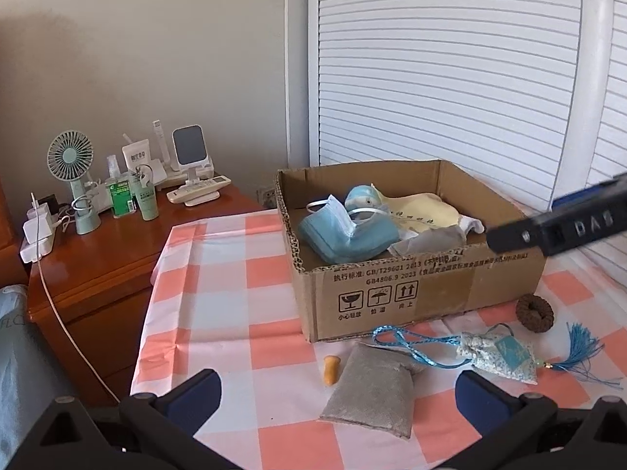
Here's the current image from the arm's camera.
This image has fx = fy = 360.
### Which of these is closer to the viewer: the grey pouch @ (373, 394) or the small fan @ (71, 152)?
The grey pouch

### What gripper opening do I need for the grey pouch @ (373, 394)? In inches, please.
Roughly 2.2 in

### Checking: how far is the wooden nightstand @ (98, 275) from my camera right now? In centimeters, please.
Roughly 48.1 cm

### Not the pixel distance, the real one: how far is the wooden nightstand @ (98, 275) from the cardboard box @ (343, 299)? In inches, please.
Roughly 17.0 in

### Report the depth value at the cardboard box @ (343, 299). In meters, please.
Roughly 0.282 m

